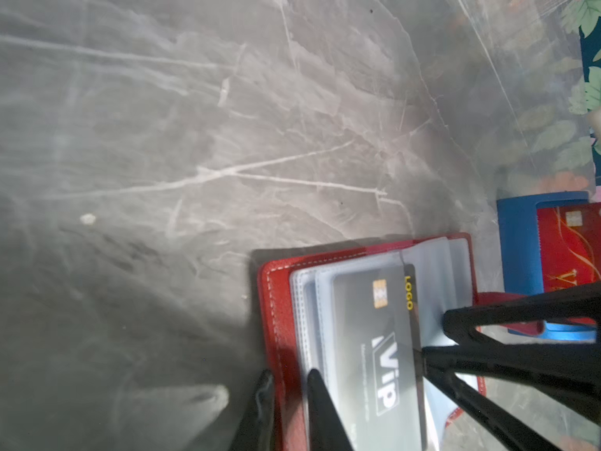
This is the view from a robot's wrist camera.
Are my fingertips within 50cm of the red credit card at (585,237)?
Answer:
Yes
